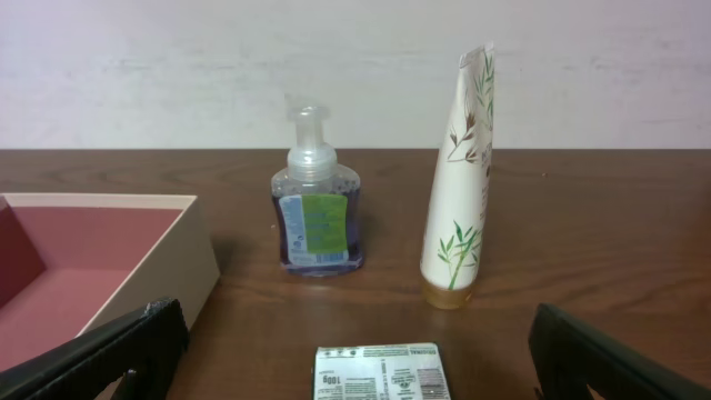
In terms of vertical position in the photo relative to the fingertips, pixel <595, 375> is further down.
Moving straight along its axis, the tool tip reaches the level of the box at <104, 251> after 23 cm.
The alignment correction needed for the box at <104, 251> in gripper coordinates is 25 cm to the left and 12 cm down.
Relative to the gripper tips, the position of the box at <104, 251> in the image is higher.
